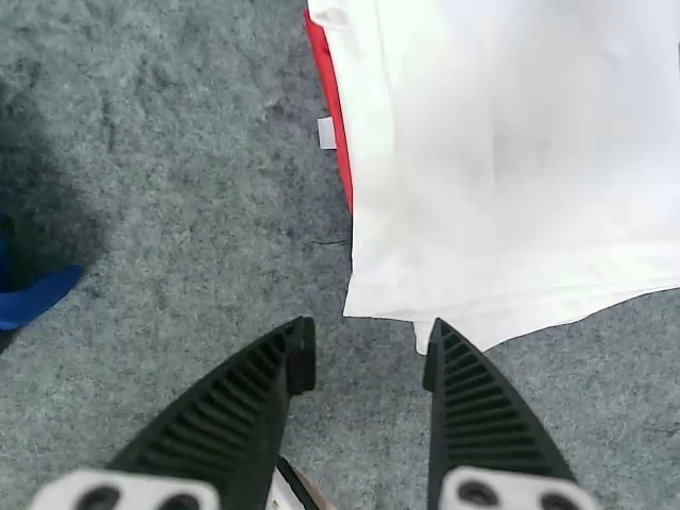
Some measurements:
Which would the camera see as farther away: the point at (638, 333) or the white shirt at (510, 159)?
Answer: point at (638, 333)
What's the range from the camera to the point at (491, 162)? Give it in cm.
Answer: 18.0
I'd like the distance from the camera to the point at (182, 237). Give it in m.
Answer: 0.244
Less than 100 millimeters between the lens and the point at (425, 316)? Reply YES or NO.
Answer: NO
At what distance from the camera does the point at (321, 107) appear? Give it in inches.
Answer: 9.3
